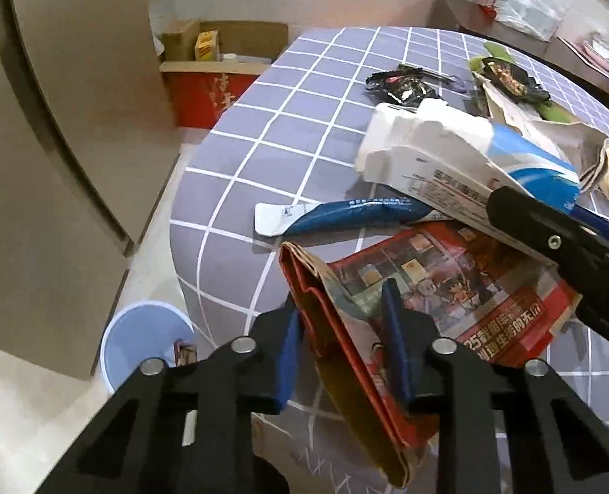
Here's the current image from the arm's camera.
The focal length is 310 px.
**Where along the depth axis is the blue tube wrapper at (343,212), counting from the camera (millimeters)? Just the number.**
149

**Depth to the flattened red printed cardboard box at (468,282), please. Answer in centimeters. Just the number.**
12.2

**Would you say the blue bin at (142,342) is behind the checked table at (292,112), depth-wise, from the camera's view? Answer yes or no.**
Yes

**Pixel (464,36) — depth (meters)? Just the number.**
0.329

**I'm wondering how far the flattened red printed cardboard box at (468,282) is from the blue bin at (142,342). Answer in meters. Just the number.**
0.762

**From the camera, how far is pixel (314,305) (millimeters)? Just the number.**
117

